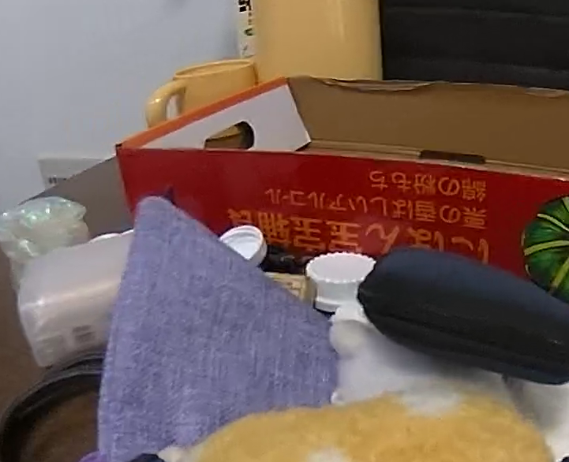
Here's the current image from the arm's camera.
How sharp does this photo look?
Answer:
Slightly soft and grainy
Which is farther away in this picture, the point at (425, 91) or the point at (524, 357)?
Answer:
the point at (425, 91)
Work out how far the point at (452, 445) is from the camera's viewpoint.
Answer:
12.6 cm
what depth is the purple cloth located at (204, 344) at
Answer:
21.8 cm
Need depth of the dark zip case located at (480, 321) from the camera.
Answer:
15.6 cm
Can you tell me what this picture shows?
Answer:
A cluttered dark table holds a purple-grey cloth item, a dark padded case, some white lids, something fluffy in tan and white, and an open red cardboard box, with a yellow mug behind them.
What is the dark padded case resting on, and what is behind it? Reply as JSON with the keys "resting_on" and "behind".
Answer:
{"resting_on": "a fluffy white item", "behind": "an open red cardboard box"}
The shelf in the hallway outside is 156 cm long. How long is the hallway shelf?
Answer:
The hallway shelf is 156 cm long.
